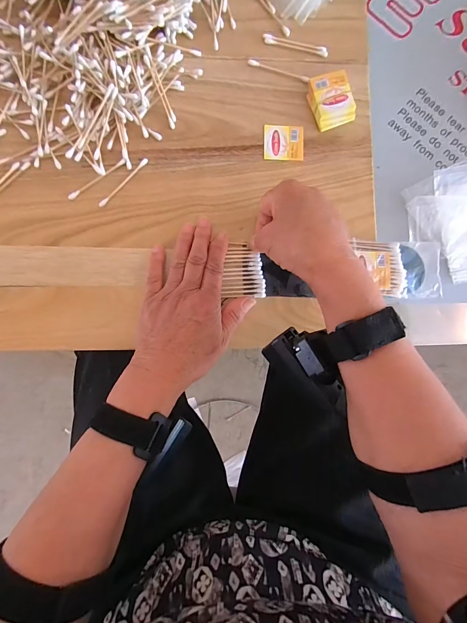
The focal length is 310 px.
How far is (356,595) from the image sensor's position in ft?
0.833

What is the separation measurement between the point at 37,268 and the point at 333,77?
0.373m

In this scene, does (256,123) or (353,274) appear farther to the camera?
(256,123)

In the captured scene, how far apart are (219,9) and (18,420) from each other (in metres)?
0.934

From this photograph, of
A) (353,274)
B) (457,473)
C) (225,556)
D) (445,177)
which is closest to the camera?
(457,473)

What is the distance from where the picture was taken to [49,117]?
1.055 ft

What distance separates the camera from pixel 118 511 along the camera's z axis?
232mm

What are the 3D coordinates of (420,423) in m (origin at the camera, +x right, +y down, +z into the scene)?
(0.117, 0.070, 0.195)

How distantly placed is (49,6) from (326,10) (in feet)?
0.975

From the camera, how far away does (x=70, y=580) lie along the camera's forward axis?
202 mm

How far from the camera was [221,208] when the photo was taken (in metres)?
0.330

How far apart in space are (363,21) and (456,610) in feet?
1.700

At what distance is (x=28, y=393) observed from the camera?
79.3cm

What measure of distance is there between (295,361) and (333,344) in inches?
1.32

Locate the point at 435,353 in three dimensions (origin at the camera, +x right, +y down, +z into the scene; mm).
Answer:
(565, 116, 863)

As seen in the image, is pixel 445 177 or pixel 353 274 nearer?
pixel 353 274

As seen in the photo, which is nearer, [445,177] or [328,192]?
[328,192]

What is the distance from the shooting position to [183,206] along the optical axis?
331 mm

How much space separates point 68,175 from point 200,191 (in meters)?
0.139

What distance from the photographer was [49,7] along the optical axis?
0.315m

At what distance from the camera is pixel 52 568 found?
197mm

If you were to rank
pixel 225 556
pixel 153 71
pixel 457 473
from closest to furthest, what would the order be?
pixel 457 473 → pixel 225 556 → pixel 153 71

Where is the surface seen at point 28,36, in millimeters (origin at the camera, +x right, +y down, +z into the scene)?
(-211, -282, 312)
